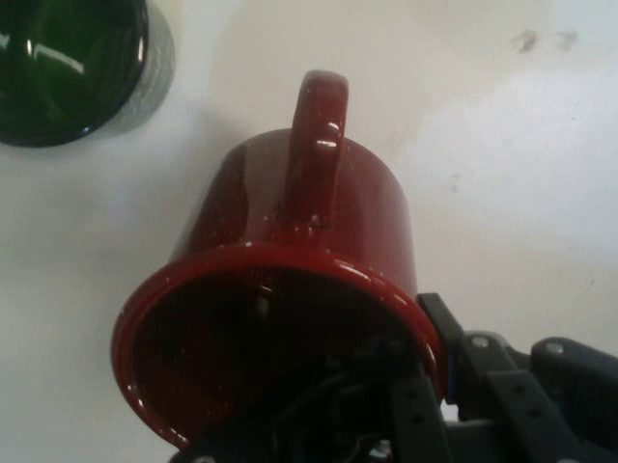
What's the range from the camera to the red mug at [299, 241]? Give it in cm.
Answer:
Close to 13.6 centimetres.
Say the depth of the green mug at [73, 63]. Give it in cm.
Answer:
The depth is 29.4 centimetres.
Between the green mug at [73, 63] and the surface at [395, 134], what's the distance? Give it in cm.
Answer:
16.6 centimetres
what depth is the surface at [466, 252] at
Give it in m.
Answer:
Estimated at 0.313 metres.
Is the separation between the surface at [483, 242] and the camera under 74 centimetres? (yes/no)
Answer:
yes
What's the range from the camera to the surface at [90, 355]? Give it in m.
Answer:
Estimated at 0.320 metres.
